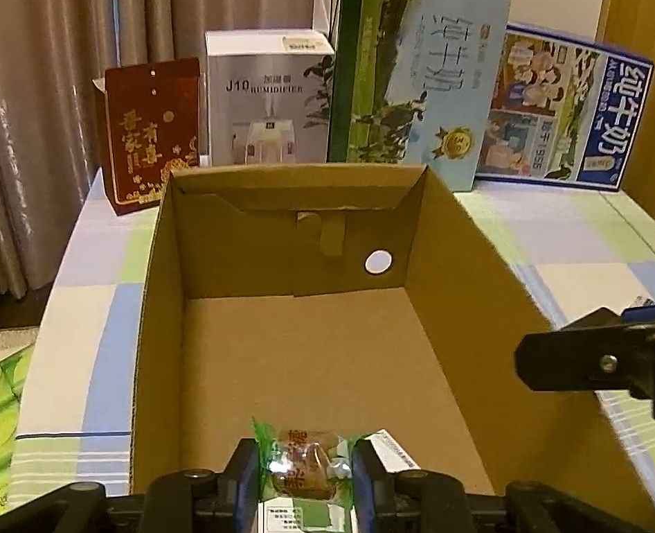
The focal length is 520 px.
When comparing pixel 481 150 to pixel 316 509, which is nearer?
pixel 316 509

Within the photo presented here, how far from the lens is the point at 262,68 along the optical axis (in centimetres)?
51.4

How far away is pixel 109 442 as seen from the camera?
32.6cm

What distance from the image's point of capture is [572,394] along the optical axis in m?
0.239

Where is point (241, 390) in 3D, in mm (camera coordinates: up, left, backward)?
(-92, 64, -376)

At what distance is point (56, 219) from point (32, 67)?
1.665ft

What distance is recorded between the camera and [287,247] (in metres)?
0.438

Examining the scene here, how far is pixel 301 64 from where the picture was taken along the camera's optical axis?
1.713ft

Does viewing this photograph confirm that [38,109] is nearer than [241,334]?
No

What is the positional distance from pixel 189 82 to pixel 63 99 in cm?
105.8

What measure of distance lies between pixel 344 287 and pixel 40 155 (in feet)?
4.319

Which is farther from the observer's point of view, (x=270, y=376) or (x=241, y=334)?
(x=241, y=334)

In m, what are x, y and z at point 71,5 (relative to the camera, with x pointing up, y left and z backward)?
(0.736, 0.682, -1.161)

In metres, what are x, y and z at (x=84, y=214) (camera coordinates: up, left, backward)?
(0.067, 0.285, -0.564)

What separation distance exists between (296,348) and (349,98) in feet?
0.965

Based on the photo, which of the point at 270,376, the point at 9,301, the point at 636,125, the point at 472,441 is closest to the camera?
the point at 472,441

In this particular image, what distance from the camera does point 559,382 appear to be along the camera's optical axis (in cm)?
14.3

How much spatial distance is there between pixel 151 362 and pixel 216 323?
18.0 cm

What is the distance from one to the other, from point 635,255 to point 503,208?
19.1cm

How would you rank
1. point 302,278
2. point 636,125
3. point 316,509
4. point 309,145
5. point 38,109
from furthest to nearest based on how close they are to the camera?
point 38,109
point 636,125
point 309,145
point 302,278
point 316,509

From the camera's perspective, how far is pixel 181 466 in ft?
1.012

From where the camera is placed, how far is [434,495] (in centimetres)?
9.2

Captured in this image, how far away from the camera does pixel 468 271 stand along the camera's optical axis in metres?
0.359
